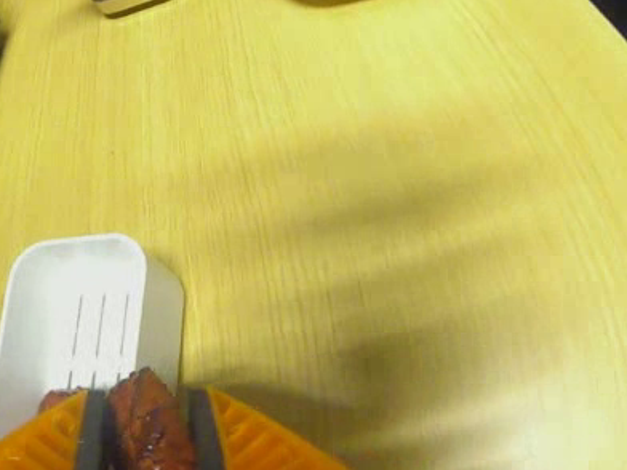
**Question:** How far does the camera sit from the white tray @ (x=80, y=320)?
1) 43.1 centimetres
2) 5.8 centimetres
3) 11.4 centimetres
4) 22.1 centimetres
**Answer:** 4

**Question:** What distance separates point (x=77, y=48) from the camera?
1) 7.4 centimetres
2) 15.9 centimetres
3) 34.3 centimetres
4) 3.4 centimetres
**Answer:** 3

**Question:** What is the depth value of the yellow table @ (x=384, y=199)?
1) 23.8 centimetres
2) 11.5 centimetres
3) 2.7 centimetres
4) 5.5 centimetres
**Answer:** 1

